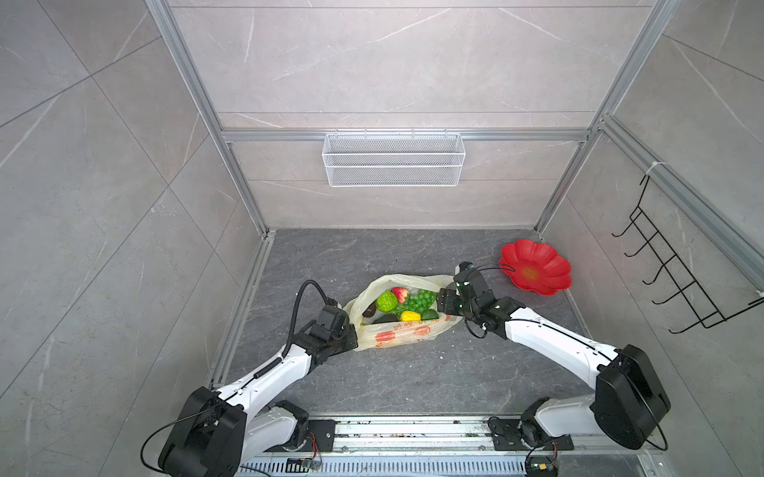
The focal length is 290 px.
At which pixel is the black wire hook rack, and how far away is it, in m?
(641, 219), 0.774 m
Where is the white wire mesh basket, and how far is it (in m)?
(358, 163), 0.901 m
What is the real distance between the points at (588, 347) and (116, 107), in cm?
100.7
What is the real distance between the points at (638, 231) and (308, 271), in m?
1.030
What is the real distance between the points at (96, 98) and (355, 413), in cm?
91.0
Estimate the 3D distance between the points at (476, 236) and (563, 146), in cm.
43.5
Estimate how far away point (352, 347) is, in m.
0.775
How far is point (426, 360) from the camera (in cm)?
88.3
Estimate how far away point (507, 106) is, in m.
0.885
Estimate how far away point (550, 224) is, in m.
1.228
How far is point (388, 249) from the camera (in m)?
1.162
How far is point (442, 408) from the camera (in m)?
0.797
